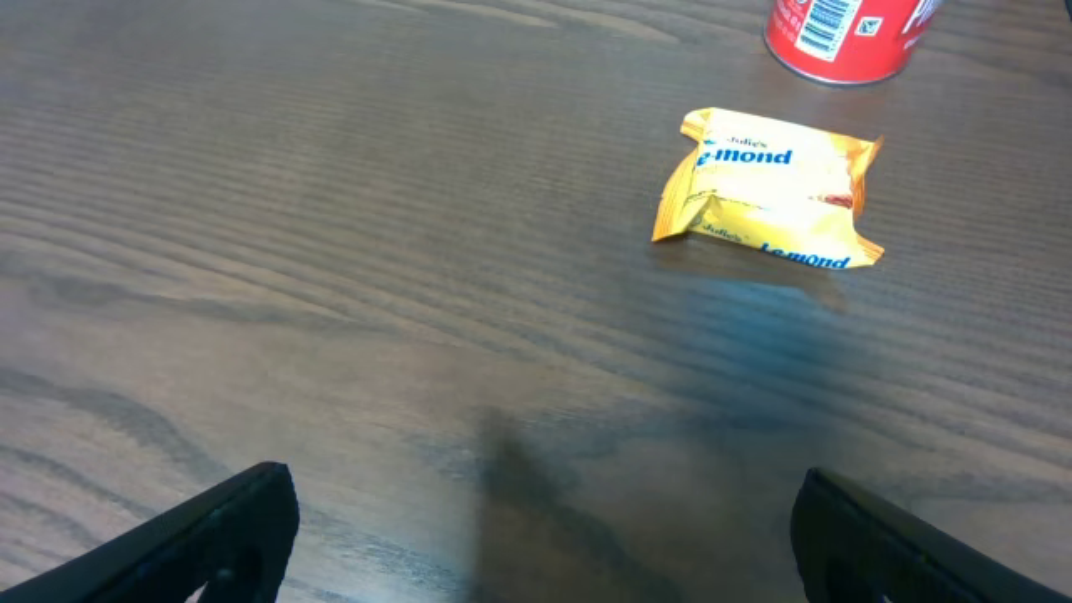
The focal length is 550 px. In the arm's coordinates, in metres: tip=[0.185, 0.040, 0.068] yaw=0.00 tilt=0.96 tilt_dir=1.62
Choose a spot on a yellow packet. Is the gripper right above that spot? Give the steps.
Yellow packet: pixel (764, 190)
Spot straight below the gripper: (552, 539)
Error right in the picture ≈ 0.075 m
Error up in the picture ≈ 0.110 m
Picture right, in the arm's axes = (cos(yaw), sin(yaw)) = (cos(0.00), sin(0.00)) = (1.000, 0.000)
Picture up, in the arm's axes = (-sin(yaw), cos(yaw)) = (0.000, 1.000)
Move = error right * picture right + error up * picture up = 0.075 * (1.000, 0.000) + 0.110 * (0.000, 1.000) = (0.075, 0.110) m
New position = tip + move = (0.185, 0.040) + (0.075, 0.110) = (0.260, 0.150) m
Distance to move = sqrt(0.075^2 + 0.110^2) = 0.133 m
Lined up (within 0.02 m)? 0.133 >= 0.02, so no
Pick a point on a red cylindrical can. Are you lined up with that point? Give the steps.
Red cylindrical can: pixel (843, 41)
Spot straight below the gripper: (552, 539)
Error right in the picture ≈ 0.124 m
Error up in the picture ≈ 0.190 m
Picture right, in the arm's axes = (cos(yaw), sin(yaw)) = (cos(0.00), sin(0.00)) = (1.000, 0.000)
Picture up, in the arm's axes = (-sin(yaw), cos(yaw)) = (0.000, 1.000)
Move = error right * picture right + error up * picture up = 0.124 * (1.000, 0.000) + 0.190 * (0.000, 1.000) = (0.124, 0.190) m
New position = tip + move = (0.185, 0.040) + (0.124, 0.190) = (0.309, 0.230) m
Distance to move = sqrt(0.124^2 + 0.190^2) = 0.227 m
Lined up (within 0.02 m)? 0.227 >= 0.02, so no
